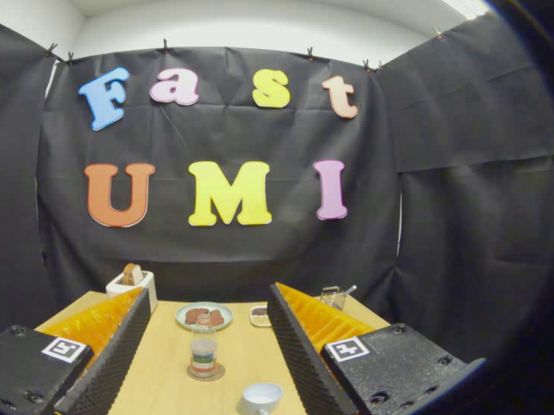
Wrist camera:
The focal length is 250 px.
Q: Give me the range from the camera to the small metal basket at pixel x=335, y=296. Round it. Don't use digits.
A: eighty-four centimetres
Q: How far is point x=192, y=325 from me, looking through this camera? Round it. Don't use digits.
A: sixty-seven centimetres
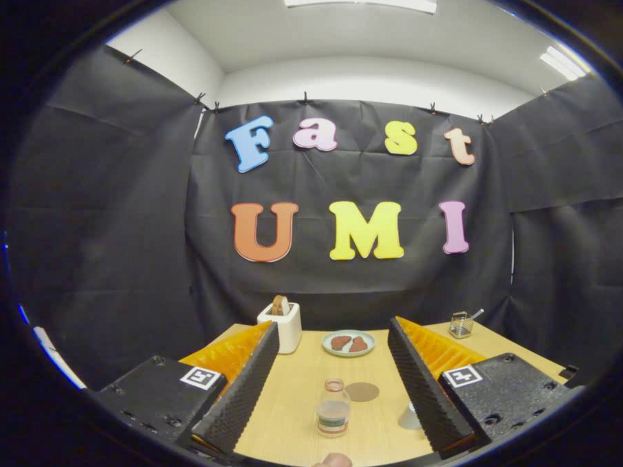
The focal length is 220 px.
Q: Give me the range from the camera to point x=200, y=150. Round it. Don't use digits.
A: one hundred six centimetres
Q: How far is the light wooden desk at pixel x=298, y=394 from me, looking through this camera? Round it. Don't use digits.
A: forty-three centimetres
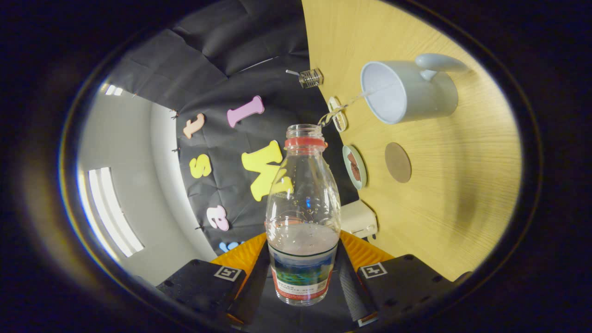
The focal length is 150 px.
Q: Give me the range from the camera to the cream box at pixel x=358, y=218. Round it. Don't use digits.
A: fifty-two centimetres
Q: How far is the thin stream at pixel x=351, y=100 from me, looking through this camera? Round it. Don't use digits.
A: thirty-nine centimetres
